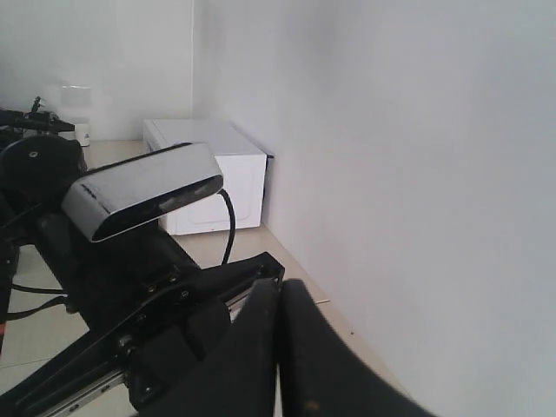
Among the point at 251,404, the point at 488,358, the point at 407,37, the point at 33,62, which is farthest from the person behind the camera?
the point at 33,62

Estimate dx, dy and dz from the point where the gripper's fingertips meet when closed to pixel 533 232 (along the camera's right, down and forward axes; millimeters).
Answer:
(336, 20, 447)

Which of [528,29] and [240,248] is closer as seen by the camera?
[528,29]

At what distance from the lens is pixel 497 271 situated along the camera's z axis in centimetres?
62.4

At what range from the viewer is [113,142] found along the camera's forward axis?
2018 millimetres

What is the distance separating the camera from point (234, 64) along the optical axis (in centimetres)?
151.7

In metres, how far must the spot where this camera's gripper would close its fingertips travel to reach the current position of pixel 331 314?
0.932

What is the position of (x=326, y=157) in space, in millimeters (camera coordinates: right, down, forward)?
(118, -80, 1018)

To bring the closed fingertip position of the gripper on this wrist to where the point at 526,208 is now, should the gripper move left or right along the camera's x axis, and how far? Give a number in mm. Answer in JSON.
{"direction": "right", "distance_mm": 330}

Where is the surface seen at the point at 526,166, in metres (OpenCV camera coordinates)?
(0.328, -0.033, 0.567)

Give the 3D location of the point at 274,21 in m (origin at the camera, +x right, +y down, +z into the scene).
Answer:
(-0.007, -0.476, 1.203)

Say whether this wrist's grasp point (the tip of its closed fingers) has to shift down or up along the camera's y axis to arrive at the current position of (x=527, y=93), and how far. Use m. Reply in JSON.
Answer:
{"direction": "up", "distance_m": 0.160}

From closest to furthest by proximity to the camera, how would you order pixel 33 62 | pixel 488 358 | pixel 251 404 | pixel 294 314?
pixel 251 404 → pixel 294 314 → pixel 488 358 → pixel 33 62

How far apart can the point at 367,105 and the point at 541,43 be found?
13.92 inches

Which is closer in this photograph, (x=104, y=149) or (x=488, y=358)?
(x=488, y=358)

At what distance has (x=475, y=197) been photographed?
0.645 meters

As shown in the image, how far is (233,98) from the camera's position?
1558 millimetres

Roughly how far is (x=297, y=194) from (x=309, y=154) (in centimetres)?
13.2

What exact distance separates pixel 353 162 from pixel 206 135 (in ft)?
2.069

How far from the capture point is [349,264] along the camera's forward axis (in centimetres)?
96.8

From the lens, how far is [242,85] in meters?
1.467

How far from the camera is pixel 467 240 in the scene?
0.666 m

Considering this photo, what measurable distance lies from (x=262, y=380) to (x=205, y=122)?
1.529m

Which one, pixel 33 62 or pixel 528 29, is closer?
pixel 528 29

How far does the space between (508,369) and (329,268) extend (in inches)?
18.95

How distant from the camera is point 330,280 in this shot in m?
1.051

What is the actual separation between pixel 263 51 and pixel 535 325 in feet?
3.297
